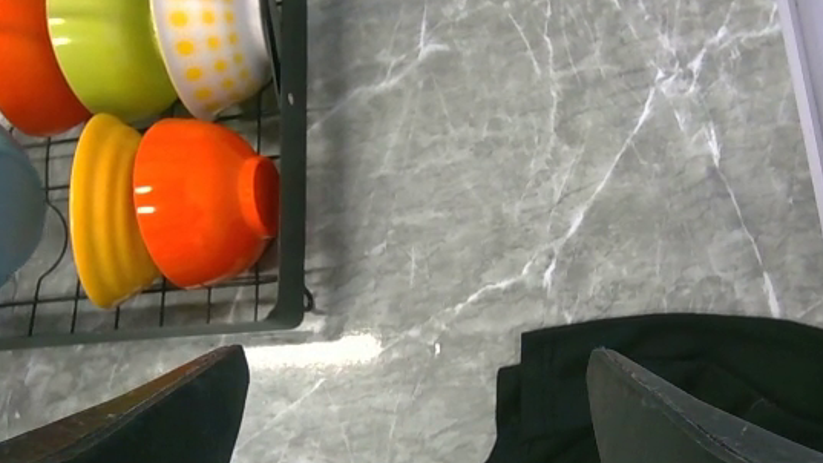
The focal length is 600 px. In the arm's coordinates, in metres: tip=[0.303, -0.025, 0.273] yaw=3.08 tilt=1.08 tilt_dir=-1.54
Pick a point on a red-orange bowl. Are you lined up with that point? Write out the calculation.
Red-orange bowl: pixel (22, 78)
Spot straight below the gripper: (496, 390)
Gap right in the image ≈ -0.305 m
Gap up in the image ≈ 0.201 m
Image right, in the arm's axes = (cos(yaw), sin(yaw)) = (cos(3.08), sin(3.08)) = (-0.998, 0.062)
Image up, in the arm's axes = (-sin(yaw), cos(yaw)) = (-0.062, -0.998)
Move = gap right · image right + gap up · image up = -0.305 · (-0.998, 0.062) + 0.201 · (-0.062, -0.998) = (0.292, -0.220) m
Target = tip + move = (0.303, -0.025) + (0.292, -0.220) = (0.595, -0.245) m
Length of the move = √(0.292² + (-0.220)²) = 0.366 m
Lined up (within 0.02 m)? 0.366 ≥ 0.02, so no
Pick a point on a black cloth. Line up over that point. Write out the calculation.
Black cloth: pixel (788, 377)
Spot straight below the gripper: (496, 390)
Gap right in the image ≈ 0.176 m
Gap up in the image ≈ 0.007 m
Image right, in the arm's axes = (cos(yaw), sin(yaw)) = (cos(3.08), sin(3.08)) = (-0.998, 0.062)
Image up, in the arm's axes = (-sin(yaw), cos(yaw)) = (-0.062, -0.998)
Move = gap right · image right + gap up · image up = 0.176 · (-0.998, 0.062) + 0.007 · (-0.062, -0.998) = (-0.176, 0.004) m
Target = tip + move = (0.303, -0.025) + (-0.176, 0.004) = (0.127, -0.021) m
Length of the move = √((-0.176)² + 0.004²) = 0.176 m
Lined up already (within 0.02 m)? 0.176 ≥ 0.02, so no
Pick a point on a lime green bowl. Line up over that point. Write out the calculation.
Lime green bowl: pixel (97, 5)
Spot straight below the gripper: (496, 390)
Gap right in the image ≈ -0.241 m
Gap up in the image ≈ 0.239 m
Image right, in the arm's axes = (cos(yaw), sin(yaw)) = (cos(3.08), sin(3.08)) = (-0.998, 0.062)
Image up, in the arm's axes = (-sin(yaw), cos(yaw)) = (-0.062, -0.998)
Move = gap right · image right + gap up · image up = -0.241 · (-0.998, 0.062) + 0.239 · (-0.062, -0.998) = (0.226, -0.253) m
Target = tip + move = (0.303, -0.025) + (0.226, -0.253) = (0.529, -0.278) m
Length of the move = √(0.226² + (-0.253)²) = 0.339 m
Lined up already (within 0.02 m)? 0.339 ≥ 0.02, so no
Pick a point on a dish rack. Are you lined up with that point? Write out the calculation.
Dish rack: pixel (43, 308)
Spot straight below the gripper: (496, 390)
Gap right in the image ≈ -0.353 m
Gap up in the image ≈ 0.062 m
Image right, in the arm's axes = (cos(yaw), sin(yaw)) = (cos(3.08), sin(3.08)) = (-0.998, 0.062)
Image up, in the arm's axes = (-sin(yaw), cos(yaw)) = (-0.062, -0.998)
Move = gap right · image right + gap up · image up = -0.353 · (-0.998, 0.062) + 0.062 · (-0.062, -0.998) = (0.348, -0.084) m
Target = tip + move = (0.303, -0.025) + (0.348, -0.084) = (0.651, -0.109) m
Length of the move = √(0.348² + (-0.084)²) = 0.358 m
Lined up (within 0.02 m)? 0.358 ≥ 0.02, so no
